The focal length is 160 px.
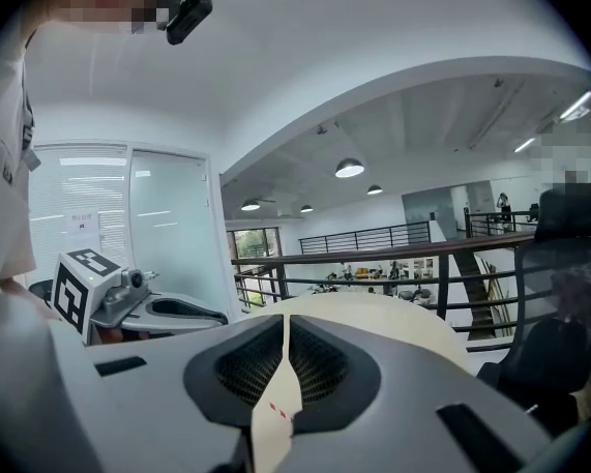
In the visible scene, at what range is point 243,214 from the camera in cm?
571.2

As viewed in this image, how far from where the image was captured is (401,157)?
16.676 ft

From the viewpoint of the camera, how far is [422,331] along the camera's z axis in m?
0.435

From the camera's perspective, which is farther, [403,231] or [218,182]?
[403,231]

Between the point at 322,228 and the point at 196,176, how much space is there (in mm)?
6663

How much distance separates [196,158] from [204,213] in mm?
738

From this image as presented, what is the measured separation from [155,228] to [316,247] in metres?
7.010

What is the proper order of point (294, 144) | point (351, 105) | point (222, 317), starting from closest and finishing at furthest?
1. point (222, 317)
2. point (351, 105)
3. point (294, 144)

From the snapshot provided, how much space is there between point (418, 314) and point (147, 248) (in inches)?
85.23

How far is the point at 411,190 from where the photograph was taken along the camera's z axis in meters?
5.452

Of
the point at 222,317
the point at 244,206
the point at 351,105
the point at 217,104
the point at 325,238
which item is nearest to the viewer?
the point at 222,317

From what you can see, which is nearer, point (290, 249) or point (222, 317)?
point (222, 317)

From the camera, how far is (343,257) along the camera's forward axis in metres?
1.154

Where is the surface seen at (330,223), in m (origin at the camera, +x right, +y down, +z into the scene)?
(1.725, -0.665, 7.576)

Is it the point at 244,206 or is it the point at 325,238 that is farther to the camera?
the point at 325,238

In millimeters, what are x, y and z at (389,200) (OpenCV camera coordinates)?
(3988, -1554, 6034)

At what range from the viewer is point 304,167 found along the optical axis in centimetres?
527.6

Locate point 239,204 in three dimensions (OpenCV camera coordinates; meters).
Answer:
(-2.084, -1.212, 5.611)

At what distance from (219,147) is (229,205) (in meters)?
3.674

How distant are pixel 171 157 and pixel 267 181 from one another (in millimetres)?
4648

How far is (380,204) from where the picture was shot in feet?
20.548

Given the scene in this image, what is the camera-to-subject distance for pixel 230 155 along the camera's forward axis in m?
1.838

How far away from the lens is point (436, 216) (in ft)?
16.694
